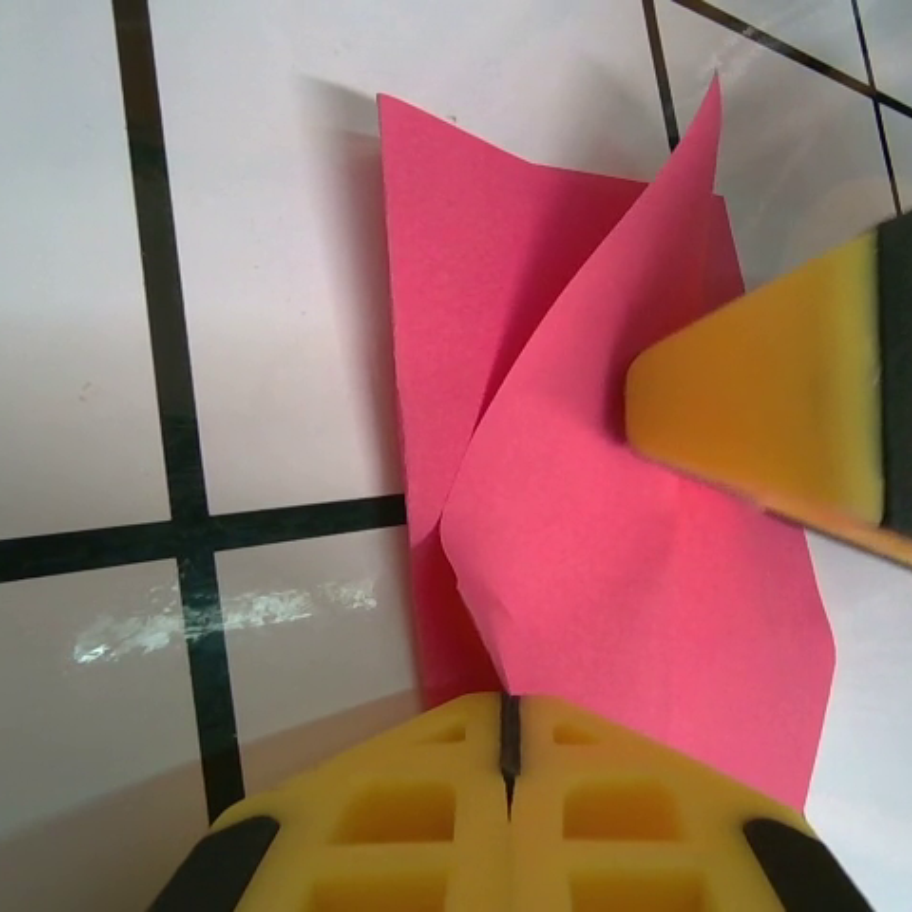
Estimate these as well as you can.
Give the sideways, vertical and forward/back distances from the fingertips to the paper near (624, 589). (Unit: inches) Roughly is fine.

1 inch to the right, 0 inches up, 1 inch forward

